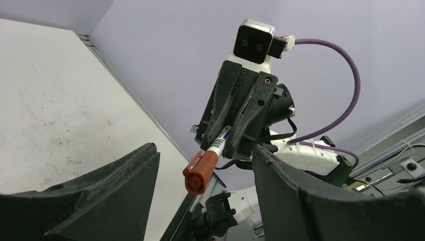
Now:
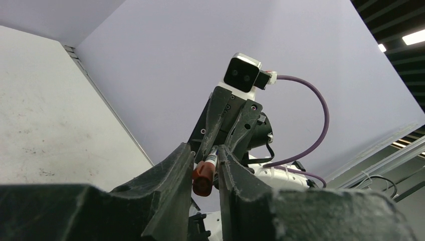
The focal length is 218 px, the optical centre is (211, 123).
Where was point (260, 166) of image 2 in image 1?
[284, 142]
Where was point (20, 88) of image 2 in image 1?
[41, 81]
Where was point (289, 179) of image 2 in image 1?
[317, 155]
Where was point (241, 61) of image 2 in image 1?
[251, 28]
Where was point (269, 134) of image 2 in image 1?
[290, 107]
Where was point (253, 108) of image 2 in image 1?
[268, 81]
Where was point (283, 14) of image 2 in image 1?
out of view
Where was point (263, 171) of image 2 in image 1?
[287, 148]
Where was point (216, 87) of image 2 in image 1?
[225, 62]
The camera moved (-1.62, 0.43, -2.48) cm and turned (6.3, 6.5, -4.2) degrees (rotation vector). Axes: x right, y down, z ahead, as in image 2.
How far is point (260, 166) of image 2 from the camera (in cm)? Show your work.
Same point in image 1: (284, 142)
Lens distortion: small
Corrected for the turn = (284, 142) rotated by (-6.3, -6.5, 4.2) degrees = (256, 170)
Disparity in x = 256 - 260 = -4 px, too small to triangulate
Depth by eye ≈ 44.5 cm
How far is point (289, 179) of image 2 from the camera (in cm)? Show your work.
Same point in image 1: (317, 155)
Lens distortion: small
Corrected for the turn = (317, 155) rotated by (-6.3, -6.5, 4.2) degrees = (287, 185)
Disparity in y = 185 - 179 = 6 px, too small to triangulate
Depth by eye ≈ 46.2 cm
